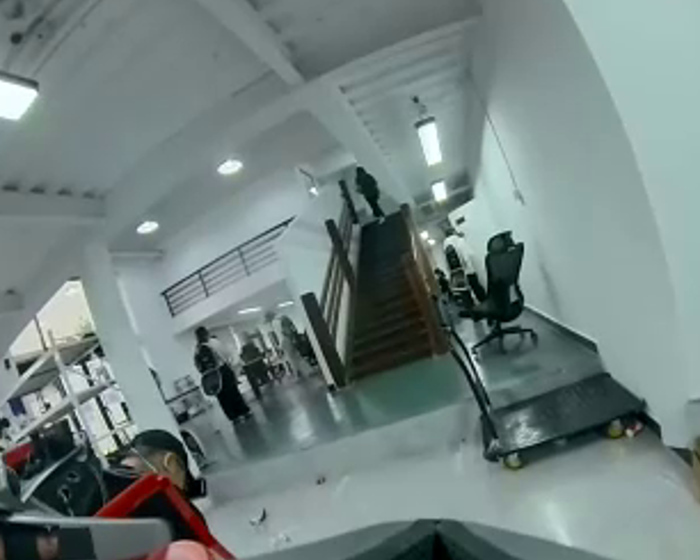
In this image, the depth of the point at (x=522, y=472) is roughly 1.65 m.
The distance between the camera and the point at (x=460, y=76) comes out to 3.35 m.
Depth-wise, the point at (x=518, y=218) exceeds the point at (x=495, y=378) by 0.90 m.
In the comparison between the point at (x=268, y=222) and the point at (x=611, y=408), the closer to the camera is the point at (x=611, y=408).
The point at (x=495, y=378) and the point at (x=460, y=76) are 3.04 m apart.
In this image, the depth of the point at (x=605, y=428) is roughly 1.56 m.
